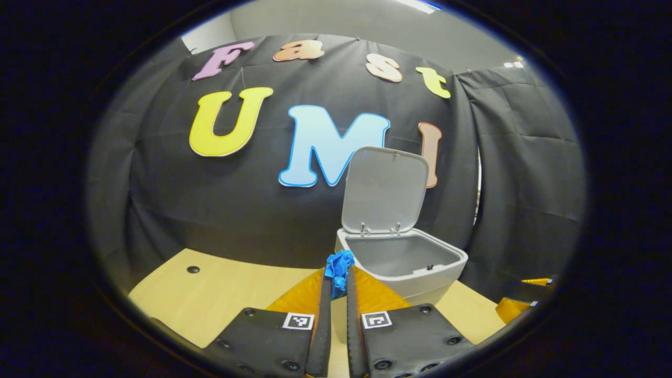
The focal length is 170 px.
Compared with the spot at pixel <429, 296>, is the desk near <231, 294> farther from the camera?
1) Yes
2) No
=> 1) Yes
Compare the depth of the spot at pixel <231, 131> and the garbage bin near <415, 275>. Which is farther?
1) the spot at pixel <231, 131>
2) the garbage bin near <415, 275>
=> 1) the spot at pixel <231, 131>
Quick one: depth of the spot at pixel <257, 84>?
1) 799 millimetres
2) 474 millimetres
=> 2) 474 millimetres
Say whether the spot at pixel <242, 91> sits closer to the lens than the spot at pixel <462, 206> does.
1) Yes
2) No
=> 1) Yes
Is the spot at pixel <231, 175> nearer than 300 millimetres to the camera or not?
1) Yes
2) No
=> 2) No
